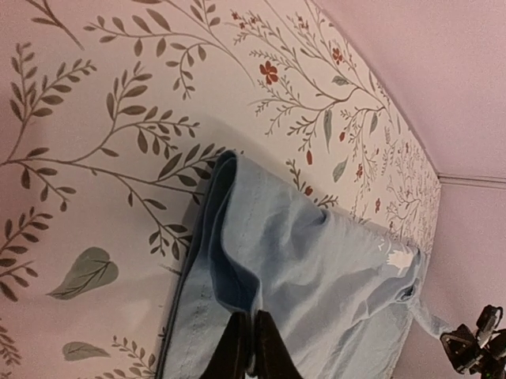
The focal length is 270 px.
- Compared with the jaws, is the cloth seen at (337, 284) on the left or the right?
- My answer: right.
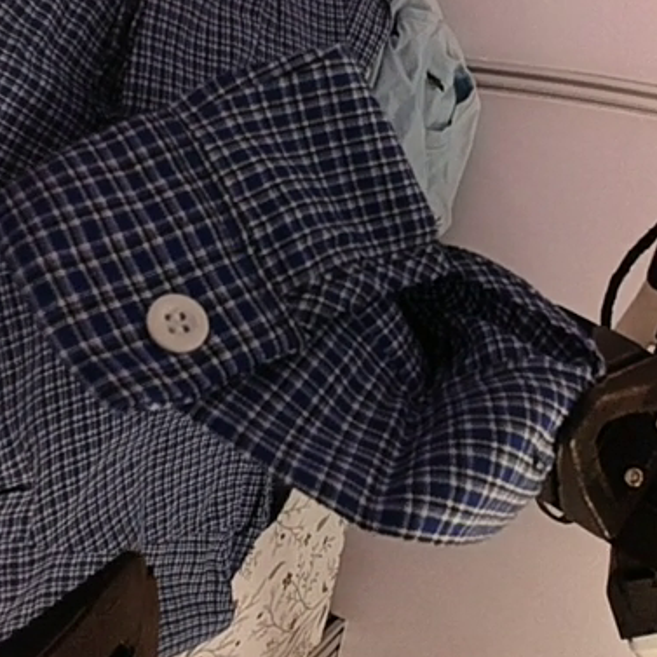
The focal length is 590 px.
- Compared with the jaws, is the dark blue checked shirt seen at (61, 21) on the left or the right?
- My answer: left.
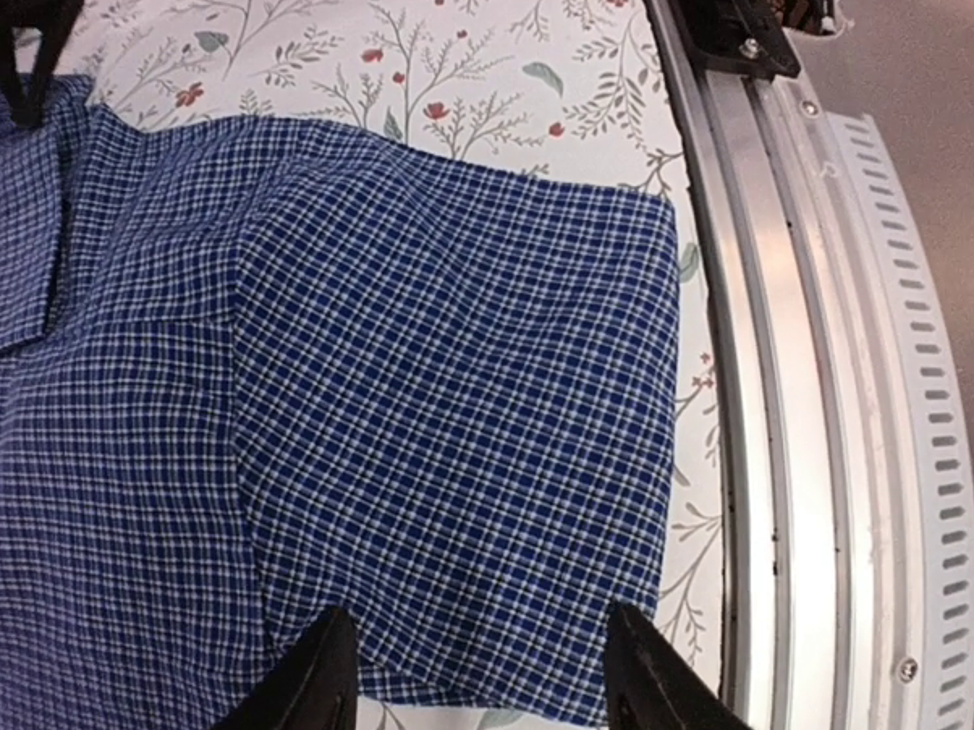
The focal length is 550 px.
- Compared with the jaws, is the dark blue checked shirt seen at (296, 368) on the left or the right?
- My answer: left.
